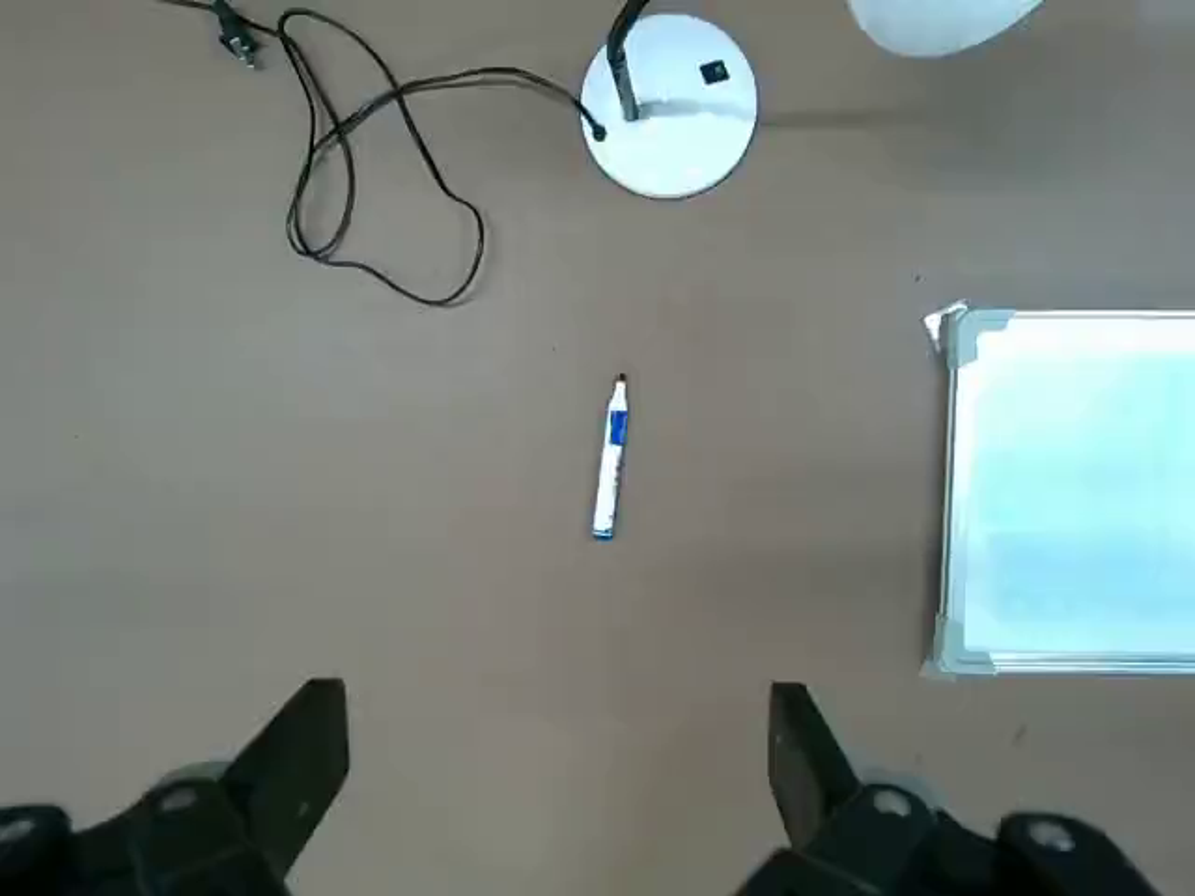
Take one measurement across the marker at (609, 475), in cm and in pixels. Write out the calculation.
Physical size ≈ 13.8 cm
Endpoints: (601, 540), (622, 373)
Apparent size = sqrt((622 - 601)^2 + (540 - 373)^2) = 168 px
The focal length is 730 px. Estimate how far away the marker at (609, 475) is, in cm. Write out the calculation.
Depth = focal length * physical size / apparent size = 730 * 13.8 / 168 = 60.0 cm
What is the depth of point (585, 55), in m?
0.58
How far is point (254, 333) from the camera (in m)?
0.61
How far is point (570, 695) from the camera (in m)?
0.62
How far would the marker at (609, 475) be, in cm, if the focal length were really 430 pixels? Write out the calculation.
Depth = focal length * physical size / apparent size = 430 * 13.8 / 168 = 35.3 cm
